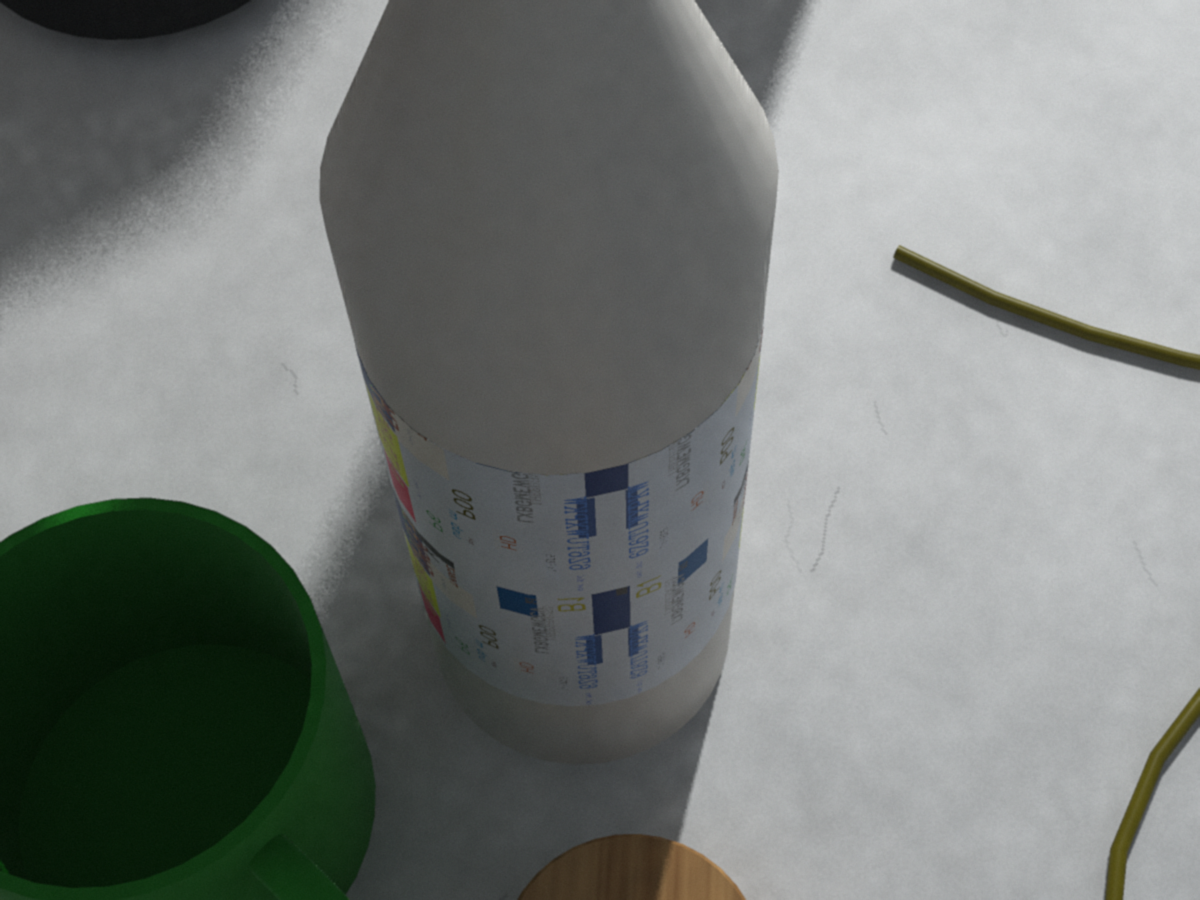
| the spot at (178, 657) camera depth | 0.451 m |
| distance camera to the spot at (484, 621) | 0.374 m |
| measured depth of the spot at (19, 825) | 0.430 m |
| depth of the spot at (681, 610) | 0.377 m |
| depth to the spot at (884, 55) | 0.548 m |
